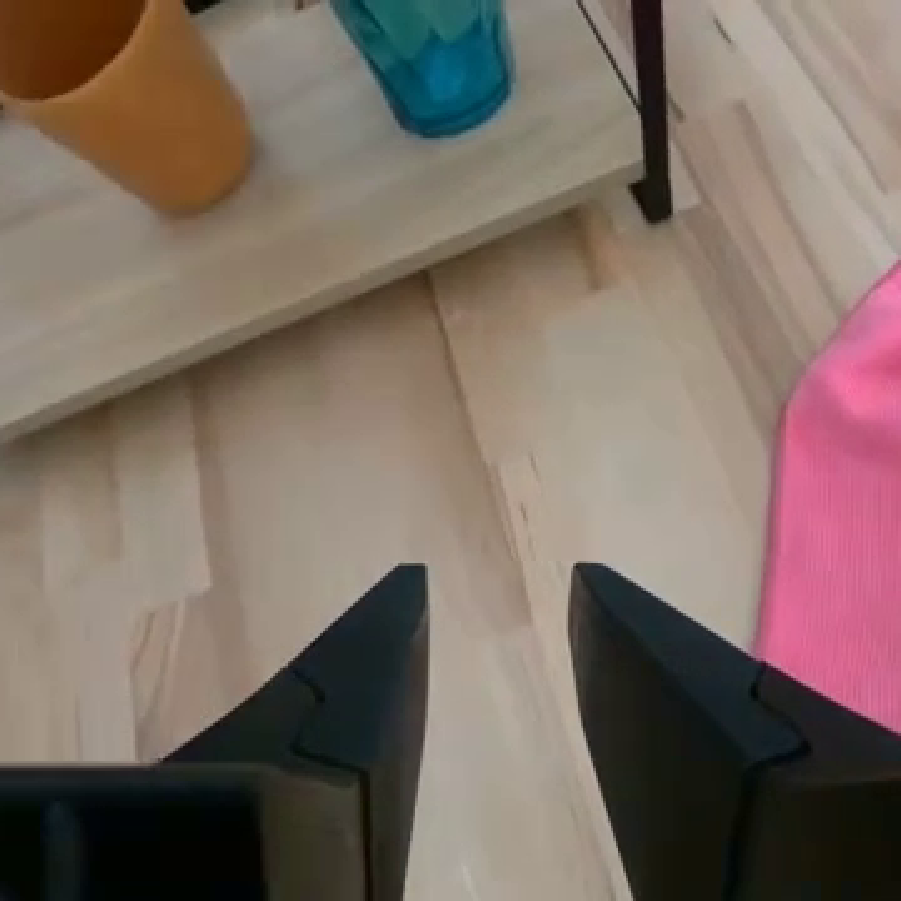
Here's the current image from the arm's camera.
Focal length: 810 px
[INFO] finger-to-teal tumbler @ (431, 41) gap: 29.8 cm
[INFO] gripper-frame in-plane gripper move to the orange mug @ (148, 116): left: 13.1 cm, then up: 7.1 cm
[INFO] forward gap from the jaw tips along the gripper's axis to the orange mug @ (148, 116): 27.1 cm
